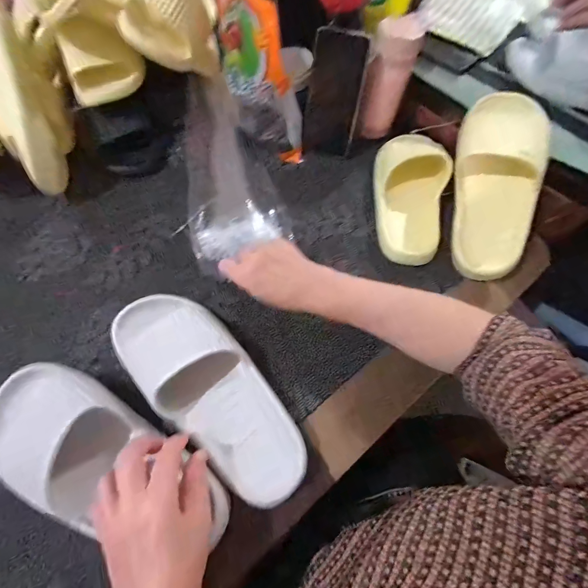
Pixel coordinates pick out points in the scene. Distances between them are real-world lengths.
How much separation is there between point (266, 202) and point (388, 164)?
19.8cm

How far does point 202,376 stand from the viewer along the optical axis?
333 mm

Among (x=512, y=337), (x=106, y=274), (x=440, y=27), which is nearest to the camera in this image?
(x=512, y=337)

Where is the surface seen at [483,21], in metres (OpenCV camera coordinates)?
(0.331, -0.477, 0.570)

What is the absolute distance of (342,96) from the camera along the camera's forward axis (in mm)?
508

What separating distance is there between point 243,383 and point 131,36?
46.9 centimetres

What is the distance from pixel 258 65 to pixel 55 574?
59.5 centimetres

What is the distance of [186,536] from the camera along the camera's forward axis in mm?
246

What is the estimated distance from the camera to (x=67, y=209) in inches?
19.11

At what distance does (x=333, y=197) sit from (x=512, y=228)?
9.66 inches

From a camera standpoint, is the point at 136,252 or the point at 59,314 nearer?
the point at 59,314

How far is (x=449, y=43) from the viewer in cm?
52.0

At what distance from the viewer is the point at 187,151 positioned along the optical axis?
0.528 m

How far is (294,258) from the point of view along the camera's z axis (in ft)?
1.239

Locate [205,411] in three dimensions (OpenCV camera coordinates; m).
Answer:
(-0.089, 0.119, 0.328)

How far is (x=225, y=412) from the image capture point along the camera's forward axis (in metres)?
0.332

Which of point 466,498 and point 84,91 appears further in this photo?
point 84,91

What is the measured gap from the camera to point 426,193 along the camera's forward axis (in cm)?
46.9

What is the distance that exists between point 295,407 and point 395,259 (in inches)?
9.37

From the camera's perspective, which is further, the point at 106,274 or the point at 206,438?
the point at 106,274

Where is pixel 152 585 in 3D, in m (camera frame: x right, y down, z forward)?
(-0.098, 0.203, 0.227)

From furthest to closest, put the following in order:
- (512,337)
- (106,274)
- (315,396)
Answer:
1. (106,274)
2. (315,396)
3. (512,337)

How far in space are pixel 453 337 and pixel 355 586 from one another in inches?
9.54
